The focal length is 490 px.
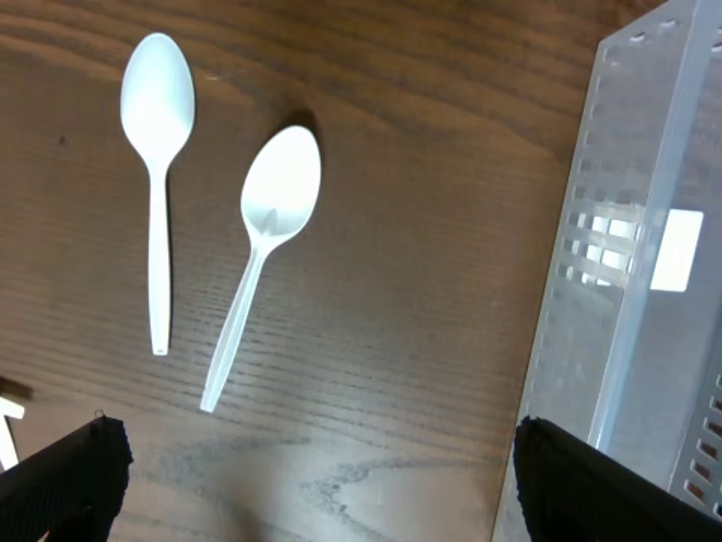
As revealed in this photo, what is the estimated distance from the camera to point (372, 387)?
0.288 meters

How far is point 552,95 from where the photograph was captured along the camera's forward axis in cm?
26.5

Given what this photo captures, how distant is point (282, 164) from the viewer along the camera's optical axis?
24.4 centimetres

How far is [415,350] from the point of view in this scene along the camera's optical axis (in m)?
0.286

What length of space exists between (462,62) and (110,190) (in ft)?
0.642

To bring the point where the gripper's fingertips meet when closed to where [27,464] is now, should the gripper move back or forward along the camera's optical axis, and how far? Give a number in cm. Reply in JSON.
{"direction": "back", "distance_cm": 2.6}

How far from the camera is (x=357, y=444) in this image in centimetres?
29.4

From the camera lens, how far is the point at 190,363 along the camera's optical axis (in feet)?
0.894

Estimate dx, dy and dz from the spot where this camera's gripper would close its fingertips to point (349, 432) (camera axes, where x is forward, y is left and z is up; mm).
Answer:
(197, -2, -63)

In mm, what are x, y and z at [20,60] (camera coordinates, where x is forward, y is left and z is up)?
(230, 172, 106)

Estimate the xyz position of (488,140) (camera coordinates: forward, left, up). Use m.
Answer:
(0.266, -0.067, 0.069)

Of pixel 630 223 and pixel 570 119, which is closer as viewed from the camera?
pixel 630 223

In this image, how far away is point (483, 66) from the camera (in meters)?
0.258

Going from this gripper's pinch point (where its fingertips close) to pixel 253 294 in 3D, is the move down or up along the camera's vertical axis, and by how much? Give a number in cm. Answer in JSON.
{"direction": "up", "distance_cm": 2.1}

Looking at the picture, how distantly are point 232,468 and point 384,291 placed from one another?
14.2 centimetres

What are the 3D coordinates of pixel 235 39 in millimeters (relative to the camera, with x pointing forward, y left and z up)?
(241, 63, 116)

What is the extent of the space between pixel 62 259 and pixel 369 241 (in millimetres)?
168

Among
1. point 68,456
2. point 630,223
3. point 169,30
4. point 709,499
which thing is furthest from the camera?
point 709,499

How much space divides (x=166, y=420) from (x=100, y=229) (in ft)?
0.383

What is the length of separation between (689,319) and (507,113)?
0.528 ft

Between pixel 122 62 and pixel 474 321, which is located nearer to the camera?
pixel 122 62

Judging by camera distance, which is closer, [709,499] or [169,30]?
[169,30]

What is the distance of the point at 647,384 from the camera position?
0.994ft

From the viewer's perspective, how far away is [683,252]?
0.288m

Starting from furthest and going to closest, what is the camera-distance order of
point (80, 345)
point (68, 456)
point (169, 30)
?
point (80, 345) > point (169, 30) > point (68, 456)

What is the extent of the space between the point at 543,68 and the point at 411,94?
0.070 metres

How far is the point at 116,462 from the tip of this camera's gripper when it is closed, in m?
0.039
